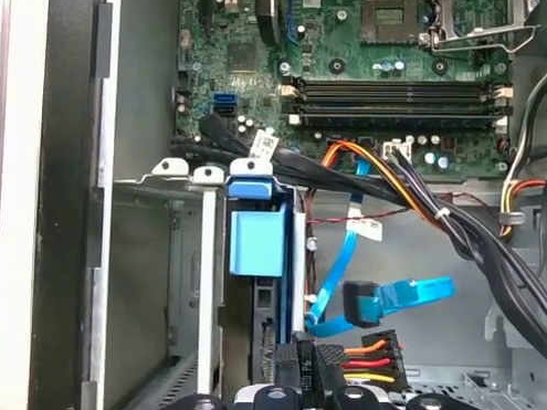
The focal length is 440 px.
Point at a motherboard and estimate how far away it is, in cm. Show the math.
Location: (305, 46)
Endpoints: (180, 51), (508, 53)
Size in pixels = sqrt((508 - 180)^2 + (53 - 51)^2) = 328 px
Real size: about 24.1 cm
Distance = focal length * real size / size in pixels = 440 * 24.1 / 328 = 32.3 cm
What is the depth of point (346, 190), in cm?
26.9
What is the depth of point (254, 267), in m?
0.18
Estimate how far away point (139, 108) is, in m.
0.25
